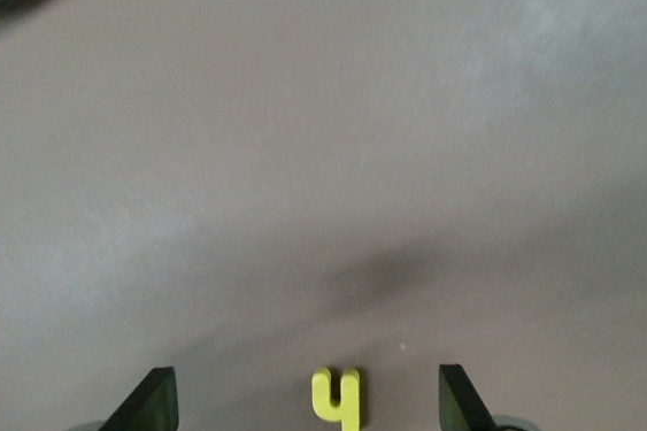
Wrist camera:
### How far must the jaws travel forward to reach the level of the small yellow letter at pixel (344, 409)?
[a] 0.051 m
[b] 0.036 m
a

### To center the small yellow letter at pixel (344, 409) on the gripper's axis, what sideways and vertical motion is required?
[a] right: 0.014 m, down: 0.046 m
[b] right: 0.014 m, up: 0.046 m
a

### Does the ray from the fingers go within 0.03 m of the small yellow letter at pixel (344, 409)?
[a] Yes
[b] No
b

